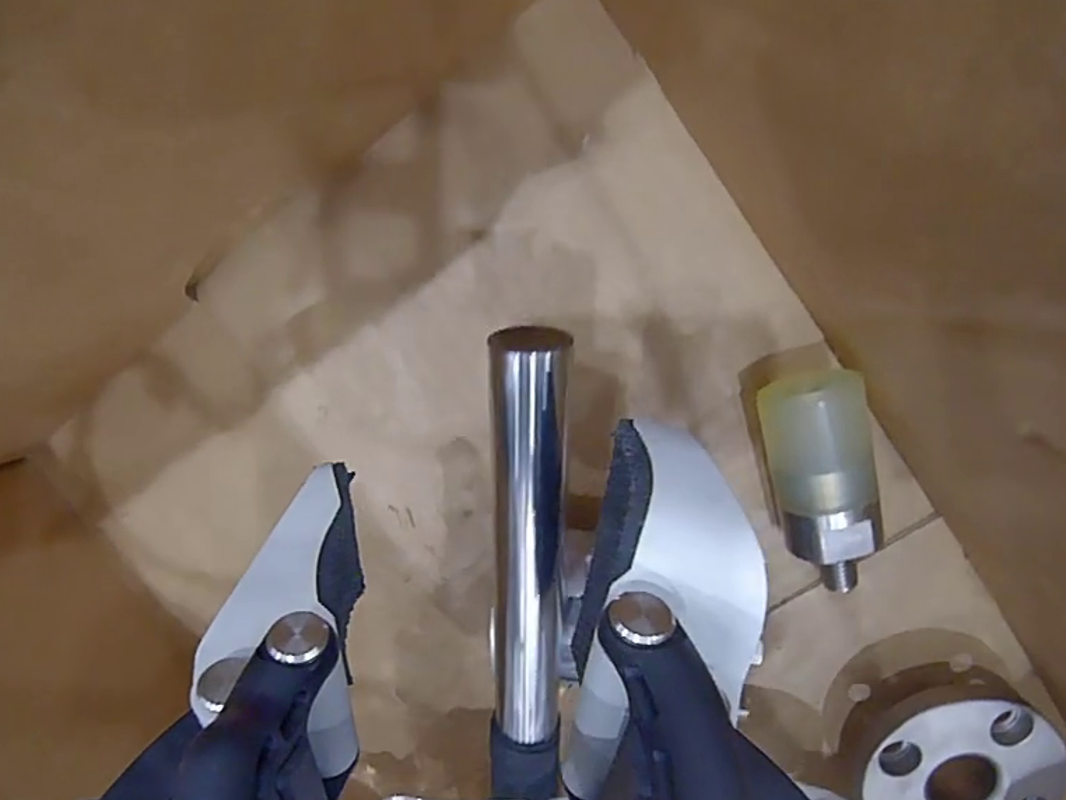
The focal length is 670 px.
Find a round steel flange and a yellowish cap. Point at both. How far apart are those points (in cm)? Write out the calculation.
Round steel flange: at (957, 786), depth ≈ 18.5 cm
Yellowish cap: at (817, 465), depth ≈ 16.8 cm
Difference in the image plane ≈ 10.7 cm
Depth difference = 18.5 − 16.8 = 1.7 cm
Straight-line distance = √(difference in the image plane² + depth difference²) = √(10.7² + 1.7²) = 10.8 cm
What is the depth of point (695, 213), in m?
0.178
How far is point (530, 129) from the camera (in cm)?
17.8
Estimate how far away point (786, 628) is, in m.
0.204
